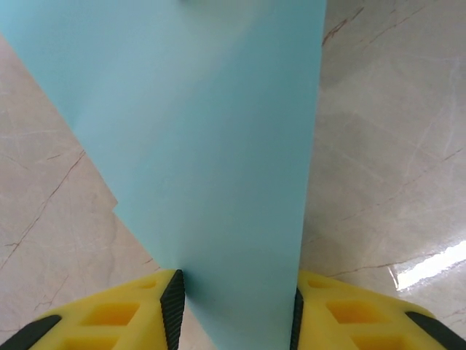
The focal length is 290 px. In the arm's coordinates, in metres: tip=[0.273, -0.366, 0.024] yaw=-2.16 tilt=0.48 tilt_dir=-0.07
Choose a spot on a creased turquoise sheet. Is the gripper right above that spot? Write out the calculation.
Creased turquoise sheet: pixel (186, 96)
Going straight down, the gripper lands at: (233, 280)
Gap right in the picture ≈ -0.016 m
Gap up in the picture ≈ 0.062 m
Picture right, in the arm's axes = (cos(yaw), sin(yaw)) = (cos(-2.16), sin(-2.16)) = (-0.556, -0.831)
Picture up, in the arm's axes = (-sin(yaw), cos(yaw)) = (0.831, -0.556)
Move = gap right × picture right + gap up × picture up = -0.016 × (-0.556, -0.831) + 0.062 × (0.831, -0.556) = (0.060, -0.021) m
Target = tip + move = (0.273, -0.366) + (0.060, -0.021) = (0.333, -0.387) m
Distance to move = √(0.060² + (-0.021)²) = 0.064 m
Lined up (within 0.02 m)? 0.064 ≥ 0.02, so no
